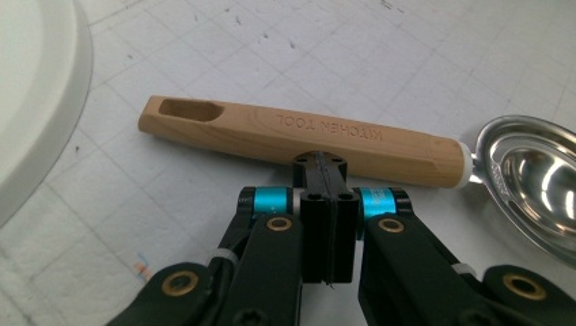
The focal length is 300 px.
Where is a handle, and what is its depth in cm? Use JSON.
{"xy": [299, 136], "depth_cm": 10.0}
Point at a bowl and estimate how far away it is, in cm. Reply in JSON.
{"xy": [537, 184], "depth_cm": 13.4}
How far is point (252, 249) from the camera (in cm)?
6.0
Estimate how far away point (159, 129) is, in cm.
10.7
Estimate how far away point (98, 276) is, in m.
0.09
